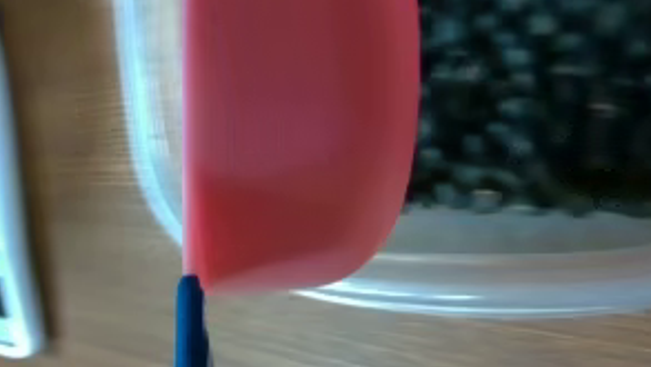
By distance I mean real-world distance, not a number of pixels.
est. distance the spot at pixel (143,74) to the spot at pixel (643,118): 13 centimeters
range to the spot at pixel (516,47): 18 centimeters
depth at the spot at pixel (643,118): 17 centimeters
